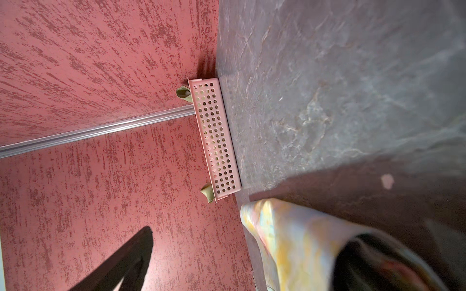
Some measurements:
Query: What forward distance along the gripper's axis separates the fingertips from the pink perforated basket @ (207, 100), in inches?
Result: 15.4 in
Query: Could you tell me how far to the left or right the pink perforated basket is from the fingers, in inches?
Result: 2.2 in left
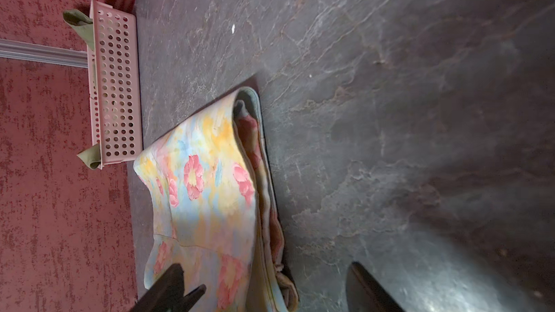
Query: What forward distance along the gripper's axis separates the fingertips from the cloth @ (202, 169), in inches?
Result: 6.2 in
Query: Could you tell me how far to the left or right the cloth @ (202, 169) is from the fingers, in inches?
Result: 2.5 in left
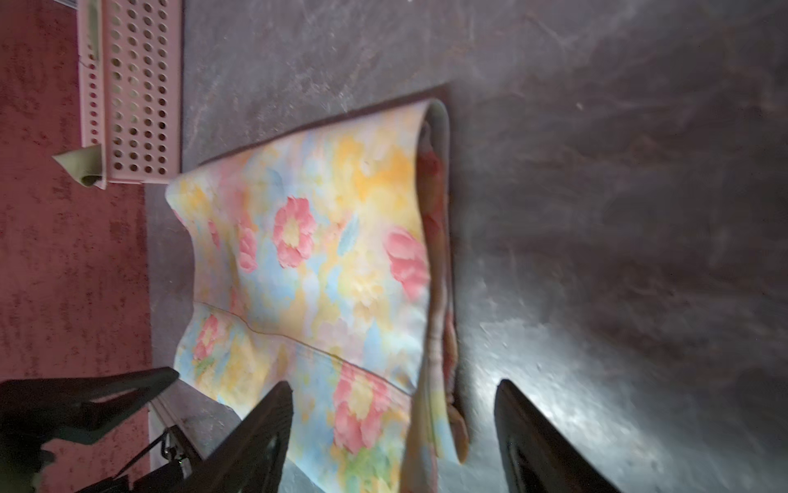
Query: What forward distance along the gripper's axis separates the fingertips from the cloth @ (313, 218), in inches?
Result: 4.3 in
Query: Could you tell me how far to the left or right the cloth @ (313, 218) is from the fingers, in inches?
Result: 1.9 in left
